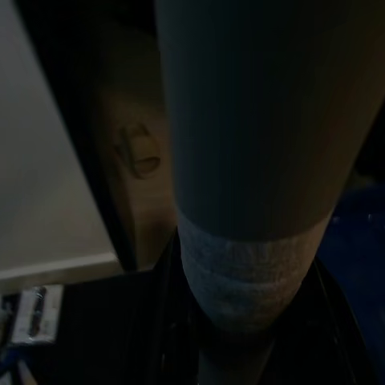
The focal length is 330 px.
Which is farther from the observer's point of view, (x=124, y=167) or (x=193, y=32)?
(x=124, y=167)

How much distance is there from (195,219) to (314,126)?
0.079 feet

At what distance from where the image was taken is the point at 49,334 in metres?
0.697

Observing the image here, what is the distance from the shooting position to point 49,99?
41.4cm

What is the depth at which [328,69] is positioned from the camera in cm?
3.9

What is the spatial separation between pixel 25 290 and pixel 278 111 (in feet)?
2.776

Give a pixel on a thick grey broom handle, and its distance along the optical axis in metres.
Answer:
[275,144], 0.045 metres

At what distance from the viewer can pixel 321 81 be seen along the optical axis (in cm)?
4.0

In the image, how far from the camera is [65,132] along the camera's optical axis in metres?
0.458

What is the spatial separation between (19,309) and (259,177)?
82.8 centimetres

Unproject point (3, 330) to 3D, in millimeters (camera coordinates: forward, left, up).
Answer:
(711, 398, -293)

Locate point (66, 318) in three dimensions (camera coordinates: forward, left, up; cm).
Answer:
(72.8, 27.5, -27.7)

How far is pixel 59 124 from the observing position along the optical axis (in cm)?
44.6

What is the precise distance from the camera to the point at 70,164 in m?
0.505

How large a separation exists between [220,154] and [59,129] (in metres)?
0.449

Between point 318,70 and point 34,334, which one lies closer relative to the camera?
point 318,70

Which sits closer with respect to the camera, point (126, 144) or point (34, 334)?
point (34, 334)

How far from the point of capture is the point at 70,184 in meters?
0.540
